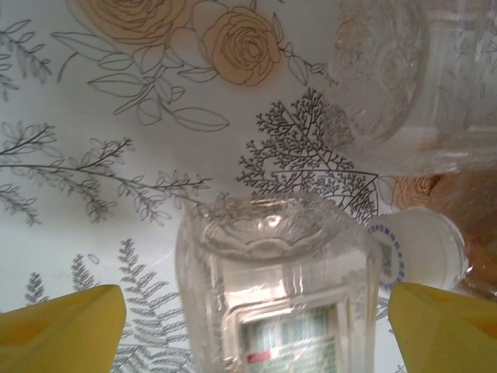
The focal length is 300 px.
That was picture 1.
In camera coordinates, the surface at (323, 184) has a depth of 0.133 m.
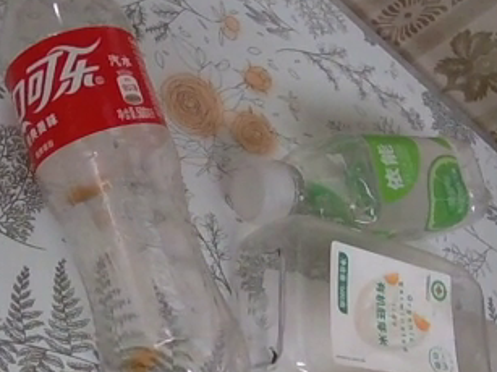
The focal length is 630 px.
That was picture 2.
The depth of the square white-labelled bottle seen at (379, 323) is 0.312 m.
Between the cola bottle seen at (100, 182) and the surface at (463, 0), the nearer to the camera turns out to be the cola bottle seen at (100, 182).
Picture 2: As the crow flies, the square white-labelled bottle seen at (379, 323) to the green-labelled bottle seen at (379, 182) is 0.076 m.
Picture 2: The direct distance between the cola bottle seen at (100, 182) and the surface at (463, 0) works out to 0.338 m.
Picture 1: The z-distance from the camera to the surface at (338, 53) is 0.115 m.
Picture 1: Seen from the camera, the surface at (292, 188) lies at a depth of 0.130 m.
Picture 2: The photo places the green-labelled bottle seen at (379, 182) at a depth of 0.341 m.
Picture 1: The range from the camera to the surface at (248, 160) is 0.123 m.
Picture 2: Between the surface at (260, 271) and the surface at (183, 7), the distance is 0.174 m.
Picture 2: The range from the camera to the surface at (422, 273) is 0.341 m.
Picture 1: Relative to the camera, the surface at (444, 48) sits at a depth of 0.122 m.
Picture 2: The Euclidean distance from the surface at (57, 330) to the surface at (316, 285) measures 0.121 m.
